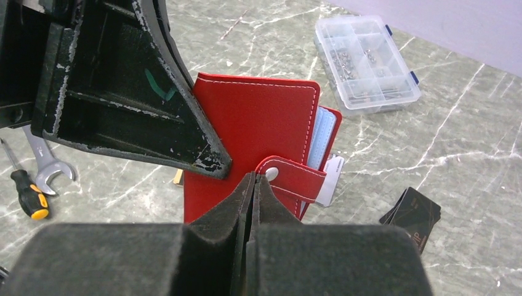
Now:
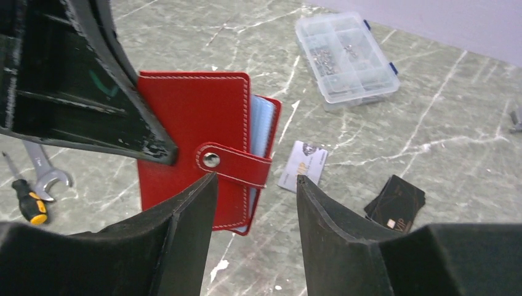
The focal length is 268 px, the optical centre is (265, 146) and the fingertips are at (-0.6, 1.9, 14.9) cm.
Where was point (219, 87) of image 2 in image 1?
[285, 96]
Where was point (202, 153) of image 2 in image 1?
[264, 167]
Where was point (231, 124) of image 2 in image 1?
[292, 136]
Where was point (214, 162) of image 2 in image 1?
[272, 176]
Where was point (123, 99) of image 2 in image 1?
[179, 104]
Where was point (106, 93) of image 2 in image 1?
[162, 96]
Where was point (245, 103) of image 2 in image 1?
[311, 115]
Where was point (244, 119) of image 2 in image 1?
[306, 131]
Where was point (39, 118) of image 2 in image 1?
[84, 121]
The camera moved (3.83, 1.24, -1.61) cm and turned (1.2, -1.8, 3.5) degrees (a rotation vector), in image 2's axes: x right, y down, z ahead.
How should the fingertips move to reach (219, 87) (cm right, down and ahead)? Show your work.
Match in image 1: (285, 96)
Lens distortion: small
With the camera's turn undone = (285, 96) rotated by (-1.2, 1.8, -3.5) degrees = (290, 100)
Parallax in x = 290 - 219 = 71 px
Pixels from centre = 290 - 265 = 25 px
Depth = (focal length × move right - pixels from centre × move ahead) / parallax = (268 × 3.83 - 25 × (-1.61)) / 71 = (1026.44 - (-40.25)) / 71 = 1066.69 / 71 = 15.0 cm
Right of the camera = (x - centre x) × depth / focal length = (219 - 265) × 15.0 / 268 = -2.6 cm
Down from the camera = (y - centre y) × depth / focal length = (87 - 146) × 15.0 / 268 = -3.3 cm
From the fingertips = (right, down, depth) - fingertips = (-2.6, -3.3, 15.0) - (-0.6, 1.9, 14.9) = (-2.0, -5.2, 0.1) cm
Between the fingers? no
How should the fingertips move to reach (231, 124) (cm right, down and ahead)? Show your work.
Match in image 1: (292, 136)
Lens distortion: small
With the camera's turn undone = (292, 136) rotated by (-1.2, 1.8, -3.5) degrees = (300, 140)
Parallax in x = 300 - 231 = 69 px
Pixels from centre = 300 - 265 = 35 px
Depth = (focal length × move right - pixels from centre × move ahead) / parallax = (268 × 3.83 - 35 × (-1.61)) / 69 = (1026.44 - (-56.35)) / 69 = 1082.79 / 69 = 15.7 cm
Right of the camera = (x - centre x) × depth / focal length = (231 - 265) × 15.7 / 268 = -2.0 cm
Down from the camera = (y - centre y) × depth / focal length = (124 - 146) × 15.7 / 268 = -1.3 cm
From the fingertips = (right, down, depth) - fingertips = (-2.0, -1.3, 15.7) - (-0.6, 1.9, 14.9) = (-1.4, -3.2, 0.8) cm
Between the fingers? no
